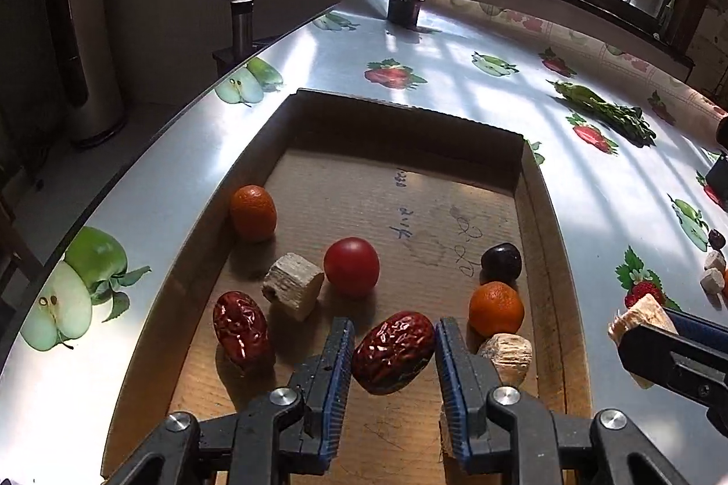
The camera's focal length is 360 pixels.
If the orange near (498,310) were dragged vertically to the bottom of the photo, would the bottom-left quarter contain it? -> no
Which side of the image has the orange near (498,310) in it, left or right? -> right
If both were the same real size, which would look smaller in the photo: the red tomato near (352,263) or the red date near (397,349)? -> the red tomato
